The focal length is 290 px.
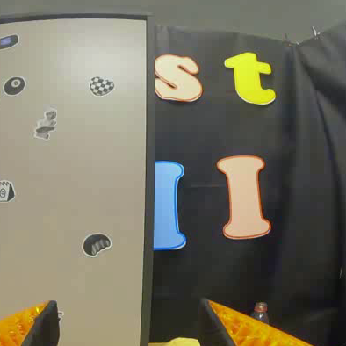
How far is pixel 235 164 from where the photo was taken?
991 mm

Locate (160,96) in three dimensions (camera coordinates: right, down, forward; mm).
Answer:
(-37, -317, 1015)

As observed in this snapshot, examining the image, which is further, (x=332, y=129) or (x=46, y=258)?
(x=332, y=129)

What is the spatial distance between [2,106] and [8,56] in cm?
13.3

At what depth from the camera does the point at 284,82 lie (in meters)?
1.06

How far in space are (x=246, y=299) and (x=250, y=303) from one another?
0.081ft

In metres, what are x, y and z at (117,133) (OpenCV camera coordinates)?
(-0.094, -0.078, 0.484)

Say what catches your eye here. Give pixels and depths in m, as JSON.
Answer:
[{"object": "shoe cabinet", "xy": [53, 190], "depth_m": 0.450}]

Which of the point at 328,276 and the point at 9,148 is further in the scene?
the point at 328,276

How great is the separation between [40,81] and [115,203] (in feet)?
0.98

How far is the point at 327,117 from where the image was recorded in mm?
945

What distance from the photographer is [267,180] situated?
986 mm

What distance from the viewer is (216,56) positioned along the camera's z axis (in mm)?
1078

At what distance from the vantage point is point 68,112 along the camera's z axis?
0.47 meters

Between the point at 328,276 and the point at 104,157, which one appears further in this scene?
the point at 328,276

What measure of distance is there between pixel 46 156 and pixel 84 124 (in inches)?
3.61

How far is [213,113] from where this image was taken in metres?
1.03

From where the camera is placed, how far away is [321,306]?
822 millimetres
